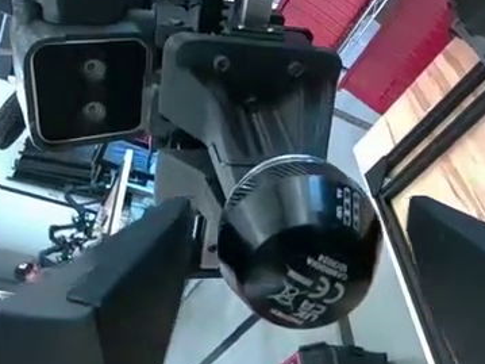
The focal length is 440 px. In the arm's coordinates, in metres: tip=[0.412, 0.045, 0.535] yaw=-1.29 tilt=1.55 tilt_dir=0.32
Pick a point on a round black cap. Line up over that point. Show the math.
Round black cap: at (299, 244)
Going straight down, the gripper lands at: (304, 219)
Offset right in the image ≈ -0.003 m
Offset up in the image ≈ -0.006 m
Image right, in the arm's axes = (cos(yaw), sin(yaw)) = (cos(-1.29), sin(-1.29)) = (0.277, -0.961)
Image up, in the arm's axes = (-sin(yaw), cos(yaw)) = (0.961, 0.277)
Move = offset right * image right + offset up * image up = -0.003 * (0.277, -0.961) + (-0.006) * (0.961, 0.277) = (-0.007, 0.001) m
New position = tip + move = (0.412, 0.045) + (-0.007, 0.001) = (0.405, 0.046) m
Length of the move = sqrt((-0.007)^2 + 0.001^2) = 0.007 m
Lined up before the move (within 0.02 m)? 0.007 < 0.02, so yes
